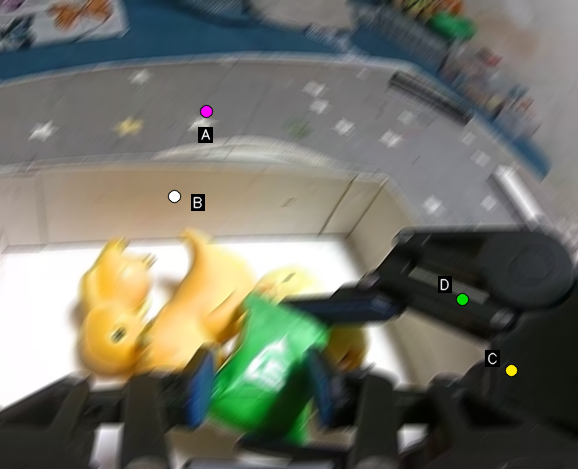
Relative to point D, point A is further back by 252 millimetres.
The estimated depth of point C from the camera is 120 millimetres.
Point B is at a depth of 239 millimetres.
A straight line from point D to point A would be 337 millimetres long.
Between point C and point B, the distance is 207 millimetres.
